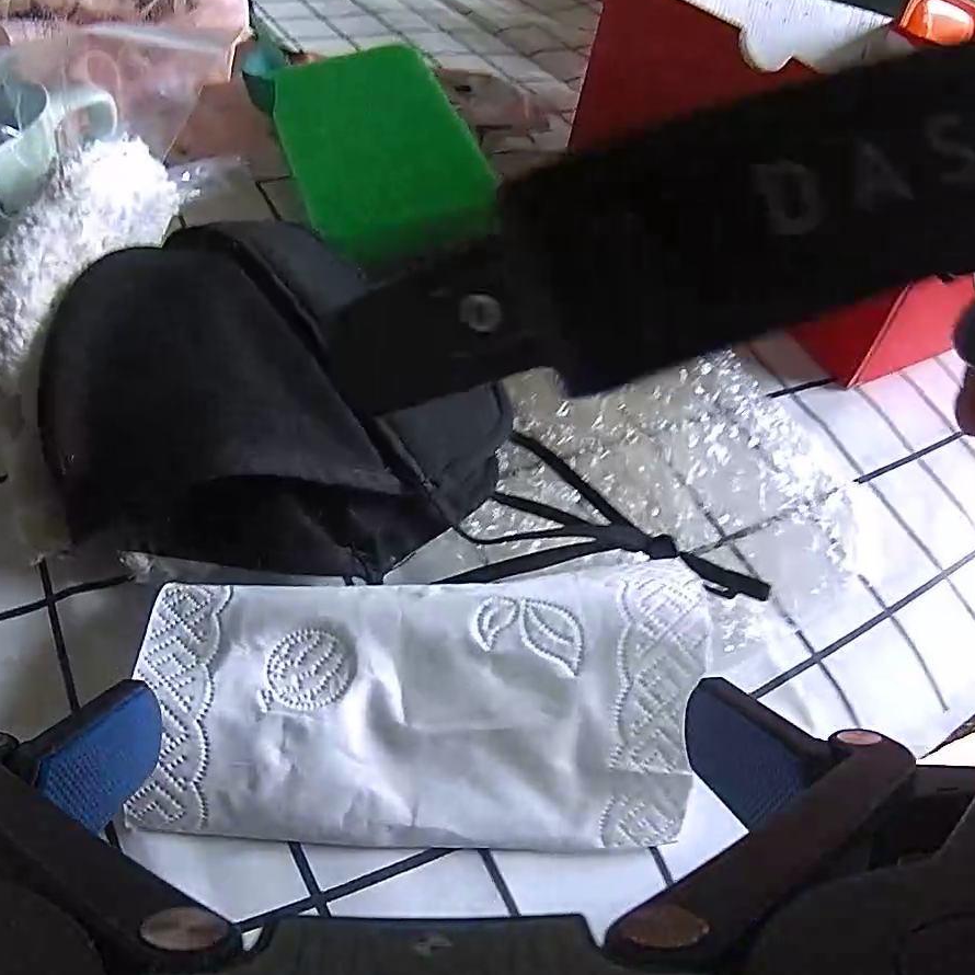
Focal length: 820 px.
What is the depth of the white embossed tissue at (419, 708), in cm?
18.3
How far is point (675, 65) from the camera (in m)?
0.326
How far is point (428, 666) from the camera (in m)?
0.174
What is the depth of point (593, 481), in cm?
24.9
